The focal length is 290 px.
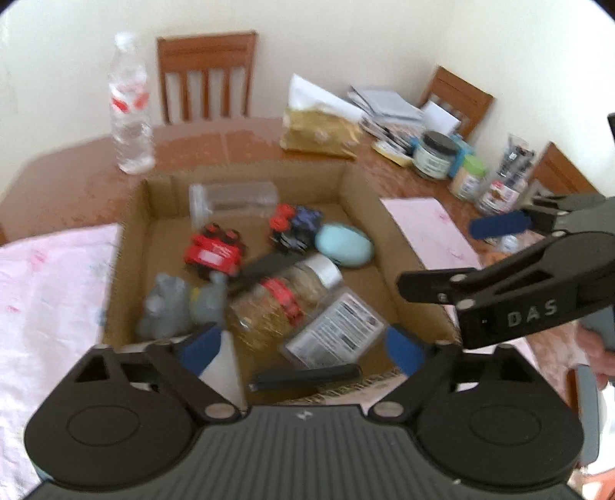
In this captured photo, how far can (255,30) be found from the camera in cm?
84.6

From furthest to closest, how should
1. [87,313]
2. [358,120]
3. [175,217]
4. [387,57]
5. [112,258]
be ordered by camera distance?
[387,57] → [358,120] → [175,217] → [112,258] → [87,313]

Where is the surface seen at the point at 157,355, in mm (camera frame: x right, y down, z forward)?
(-50, 33, 84)

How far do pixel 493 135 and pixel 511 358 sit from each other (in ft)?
4.216

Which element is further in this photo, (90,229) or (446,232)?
(446,232)

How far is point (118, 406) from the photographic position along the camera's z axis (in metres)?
0.052

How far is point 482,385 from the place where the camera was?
6.2 cm

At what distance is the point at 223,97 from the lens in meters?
0.981

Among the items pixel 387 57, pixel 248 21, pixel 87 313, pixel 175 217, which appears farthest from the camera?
pixel 387 57

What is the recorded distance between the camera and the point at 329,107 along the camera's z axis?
0.417m

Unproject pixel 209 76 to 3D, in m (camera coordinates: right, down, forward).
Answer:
(-0.371, -0.710, 0.909)

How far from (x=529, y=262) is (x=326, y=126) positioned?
16.29 inches

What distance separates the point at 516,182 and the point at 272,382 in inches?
18.72

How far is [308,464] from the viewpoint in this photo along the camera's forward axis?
0.044 metres

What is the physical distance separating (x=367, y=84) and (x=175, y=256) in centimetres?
130.8

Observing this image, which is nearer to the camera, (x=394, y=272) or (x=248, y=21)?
(x=394, y=272)

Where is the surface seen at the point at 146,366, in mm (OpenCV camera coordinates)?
(-53, 36, 80)

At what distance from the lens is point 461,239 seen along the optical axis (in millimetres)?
384

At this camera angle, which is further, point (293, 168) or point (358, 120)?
point (358, 120)

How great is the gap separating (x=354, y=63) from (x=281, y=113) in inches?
16.40

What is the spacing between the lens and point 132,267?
0.225 metres

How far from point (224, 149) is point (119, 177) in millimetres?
183

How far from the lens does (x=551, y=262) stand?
0.081 meters
